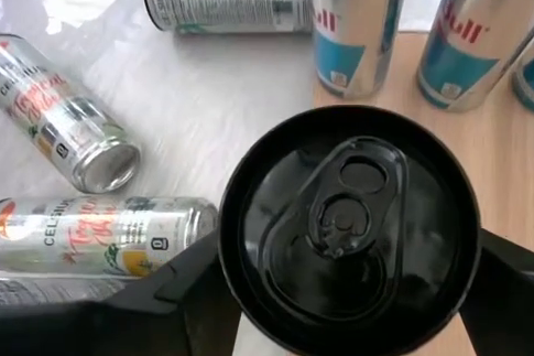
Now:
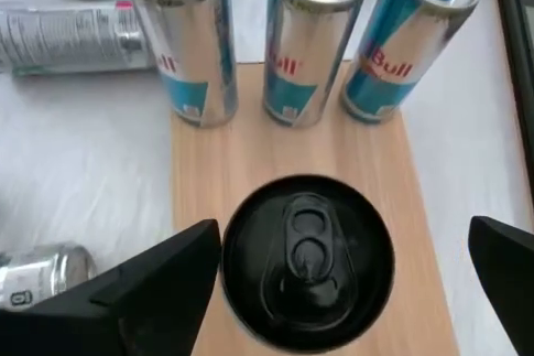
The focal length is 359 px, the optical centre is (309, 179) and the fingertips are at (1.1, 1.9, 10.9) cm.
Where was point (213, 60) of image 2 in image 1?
[379, 19]
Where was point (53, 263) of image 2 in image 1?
[188, 217]
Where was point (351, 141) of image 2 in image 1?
[519, 133]
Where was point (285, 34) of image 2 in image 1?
out of view
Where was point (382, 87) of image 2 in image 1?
out of view
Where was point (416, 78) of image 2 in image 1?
out of view
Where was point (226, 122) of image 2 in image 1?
[371, 96]
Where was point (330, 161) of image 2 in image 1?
[488, 152]
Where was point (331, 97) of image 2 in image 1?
[504, 79]
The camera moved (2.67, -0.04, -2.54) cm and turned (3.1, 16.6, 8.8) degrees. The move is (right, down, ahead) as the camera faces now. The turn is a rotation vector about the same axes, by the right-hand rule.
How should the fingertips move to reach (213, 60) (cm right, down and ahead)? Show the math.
In image 1: (379, 19)
Lens distortion: small
With the camera's turn undone = (379, 19) rotated by (-3.1, -16.6, -8.8) degrees = (251, 42)
Parallax in x = 251 - 213 = 38 px
Pixels from centre = 251 - 309 = -58 px
Depth = (focal length * move right - pixels from centre * move ahead) / parallax = (359 * 2.67 - (-58) * (-2.54)) / 38 = (958.53 - 147.32) / 38 = 811.21 / 38 = 21.3 cm
Right of the camera = (x - centre x) * depth / focal length = (213 - 309) * 21.3 / 359 = -5.7 cm
Down from the camera = (y - centre y) * depth / focal length = (60 - 179) * 21.3 / 359 = -7.1 cm
From the fingertips = (right, down, depth) - fingertips = (-5.7, -7.1, 21.3) - (1.1, 1.9, 10.9) = (-6.8, -9.0, 10.4) cm
Would the fingertips close on that exact spot? no
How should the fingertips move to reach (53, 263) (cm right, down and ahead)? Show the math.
In image 1: (188, 217)
Lens distortion: small, but the shift is too small to rely on once the turn is undone
Estimated depth ≈ 22.9 cm
Right of the camera ≈ -16.6 cm
Down from the camera ≈ 5.5 cm
From the fingertips = (right, down, depth) - fingertips = (-16.6, 5.5, 22.9) - (1.1, 1.9, 10.9) = (-17.7, 3.6, 12.0) cm
Would the fingertips close on that exact spot? no
